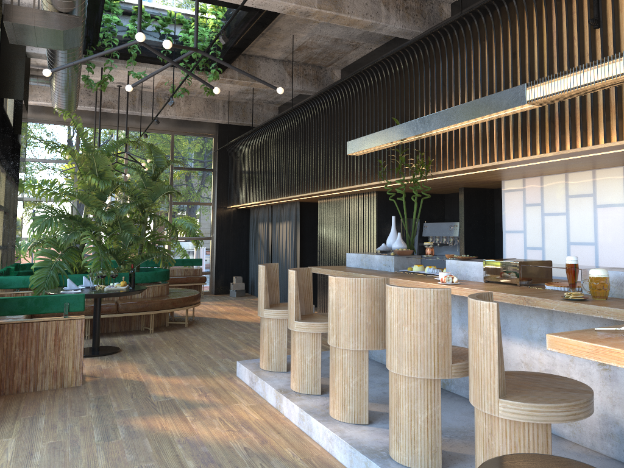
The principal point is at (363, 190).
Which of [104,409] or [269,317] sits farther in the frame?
[269,317]

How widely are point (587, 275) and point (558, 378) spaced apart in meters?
0.86

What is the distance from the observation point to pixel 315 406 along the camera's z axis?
3978 millimetres

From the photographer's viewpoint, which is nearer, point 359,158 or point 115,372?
point 115,372

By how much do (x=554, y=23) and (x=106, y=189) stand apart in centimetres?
689

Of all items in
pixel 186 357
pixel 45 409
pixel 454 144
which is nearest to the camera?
pixel 45 409

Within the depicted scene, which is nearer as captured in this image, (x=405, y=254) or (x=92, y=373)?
(x=405, y=254)

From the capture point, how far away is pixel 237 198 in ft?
39.9

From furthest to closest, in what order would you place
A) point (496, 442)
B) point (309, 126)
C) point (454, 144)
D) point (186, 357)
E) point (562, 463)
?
point (309, 126) → point (186, 357) → point (454, 144) → point (496, 442) → point (562, 463)

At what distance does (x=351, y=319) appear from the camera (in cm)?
364

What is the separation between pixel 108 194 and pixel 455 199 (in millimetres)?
5329

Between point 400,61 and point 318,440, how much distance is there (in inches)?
168

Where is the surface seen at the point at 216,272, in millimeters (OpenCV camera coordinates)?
(-3426, 1912, 12623)

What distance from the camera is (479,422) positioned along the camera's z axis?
8.01ft

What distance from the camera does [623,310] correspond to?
2.60 metres

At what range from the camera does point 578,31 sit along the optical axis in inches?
162

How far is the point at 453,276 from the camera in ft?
13.0

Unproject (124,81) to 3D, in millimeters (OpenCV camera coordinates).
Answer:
(-4781, -2181, 10788)

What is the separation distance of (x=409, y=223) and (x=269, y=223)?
6.55 metres

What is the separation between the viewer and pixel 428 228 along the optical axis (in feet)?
25.6

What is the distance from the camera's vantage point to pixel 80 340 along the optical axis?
5.07 meters

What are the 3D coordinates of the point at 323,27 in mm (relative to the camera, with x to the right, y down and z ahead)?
(-588, -2405, 7952)

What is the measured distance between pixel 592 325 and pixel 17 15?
5.42 meters
